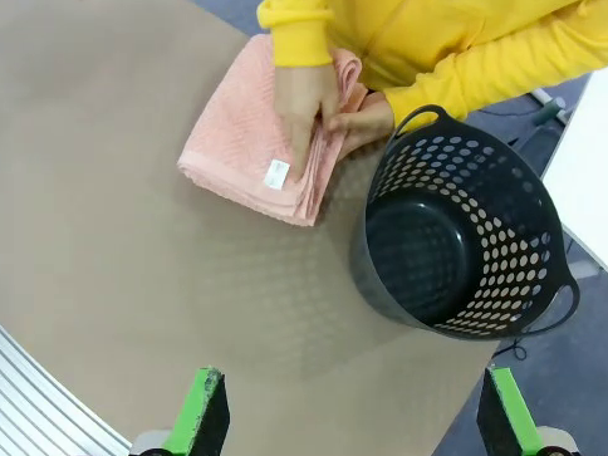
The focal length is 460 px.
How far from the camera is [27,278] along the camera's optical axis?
23.15 inches

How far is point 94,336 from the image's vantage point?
0.582m

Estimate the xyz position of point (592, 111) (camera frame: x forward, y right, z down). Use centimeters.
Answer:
(78.7, 58.7, -25.4)

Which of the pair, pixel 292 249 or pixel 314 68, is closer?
pixel 314 68

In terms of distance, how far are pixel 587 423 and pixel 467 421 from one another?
567 millimetres

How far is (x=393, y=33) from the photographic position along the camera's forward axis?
617mm

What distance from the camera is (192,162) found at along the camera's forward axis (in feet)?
1.951

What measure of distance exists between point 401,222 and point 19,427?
2.475 ft

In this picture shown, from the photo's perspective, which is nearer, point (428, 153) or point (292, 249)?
point (428, 153)

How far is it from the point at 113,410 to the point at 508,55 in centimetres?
71.8

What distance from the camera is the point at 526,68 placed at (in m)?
0.526

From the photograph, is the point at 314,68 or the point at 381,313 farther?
the point at 381,313

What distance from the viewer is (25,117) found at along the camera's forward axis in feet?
2.114

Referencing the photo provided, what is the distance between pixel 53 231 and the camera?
0.608 m

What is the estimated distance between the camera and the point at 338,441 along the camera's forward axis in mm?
585

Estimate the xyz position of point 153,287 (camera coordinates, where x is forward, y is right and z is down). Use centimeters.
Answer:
(60.8, -21.0, 7.9)

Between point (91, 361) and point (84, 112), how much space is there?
38.1 centimetres
